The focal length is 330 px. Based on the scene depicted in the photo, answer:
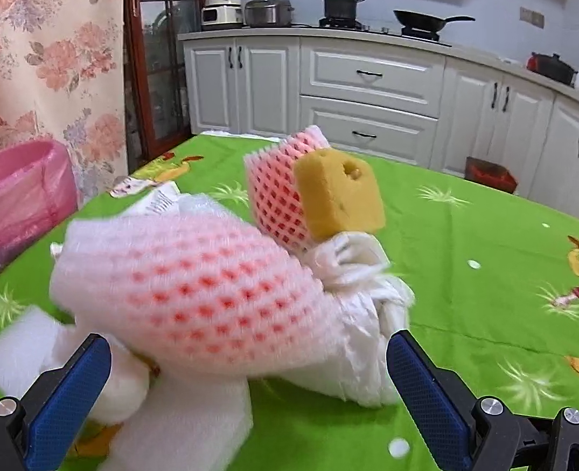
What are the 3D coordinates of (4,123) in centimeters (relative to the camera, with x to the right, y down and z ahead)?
(-50.0, -21.0, 40.5)

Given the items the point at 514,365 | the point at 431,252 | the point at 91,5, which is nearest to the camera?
the point at 514,365

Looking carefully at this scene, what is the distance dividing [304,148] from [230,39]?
1.77 meters

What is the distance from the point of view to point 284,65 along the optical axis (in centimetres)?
162.2

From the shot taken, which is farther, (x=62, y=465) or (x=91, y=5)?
(x=91, y=5)

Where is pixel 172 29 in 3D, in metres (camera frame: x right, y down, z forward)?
(-0.763, -1.432, 1.872)

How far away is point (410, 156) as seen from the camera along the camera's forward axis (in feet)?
5.33

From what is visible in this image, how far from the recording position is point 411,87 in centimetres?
143.3

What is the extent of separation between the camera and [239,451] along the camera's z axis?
0.16 meters

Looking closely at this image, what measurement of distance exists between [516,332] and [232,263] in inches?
9.67

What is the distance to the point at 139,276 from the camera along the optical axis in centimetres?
10.3

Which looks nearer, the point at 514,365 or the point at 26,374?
the point at 26,374

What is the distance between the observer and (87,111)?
1.986ft

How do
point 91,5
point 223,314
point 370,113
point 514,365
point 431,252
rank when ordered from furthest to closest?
point 370,113, point 91,5, point 431,252, point 514,365, point 223,314

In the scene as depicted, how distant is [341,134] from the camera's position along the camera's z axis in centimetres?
171.8

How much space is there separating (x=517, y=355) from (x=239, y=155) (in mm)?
430

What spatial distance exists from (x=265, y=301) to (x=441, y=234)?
271mm

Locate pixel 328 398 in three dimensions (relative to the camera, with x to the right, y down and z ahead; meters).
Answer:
(0.026, 0.099, 0.186)

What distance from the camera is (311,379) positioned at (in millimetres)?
173

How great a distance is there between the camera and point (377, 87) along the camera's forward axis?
1.50 metres

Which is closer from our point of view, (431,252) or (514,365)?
(514,365)

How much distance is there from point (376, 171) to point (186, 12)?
2.26 metres

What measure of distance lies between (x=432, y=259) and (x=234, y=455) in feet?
0.78
